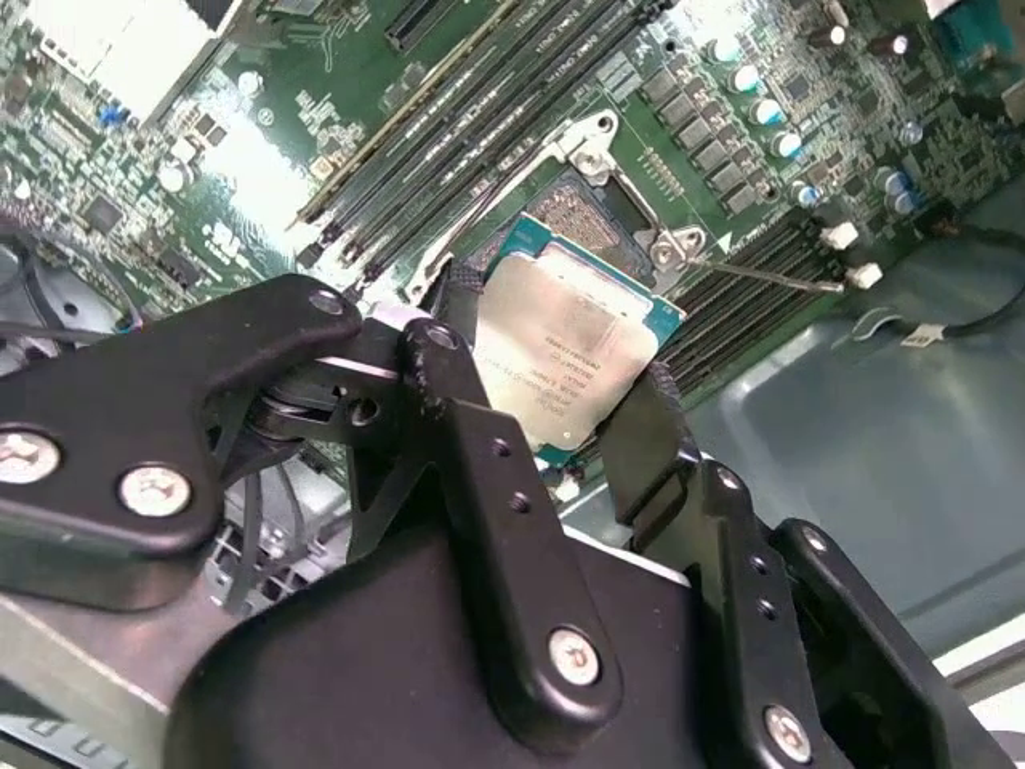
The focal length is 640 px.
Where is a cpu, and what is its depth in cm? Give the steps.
Position in the image: (569, 361)
Edge pixels: (478, 297), (625, 393)
Apparent size = sqrt((625 - 478)^2 + (393 - 297)^2) = 176 px
True size: about 4.3 cm
Depth = focal length * true size / apparent size = 640 * 4.3 / 176 = 15.6 cm
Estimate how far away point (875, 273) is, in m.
0.236
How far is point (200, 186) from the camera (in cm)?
23.5
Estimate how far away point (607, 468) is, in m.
0.151
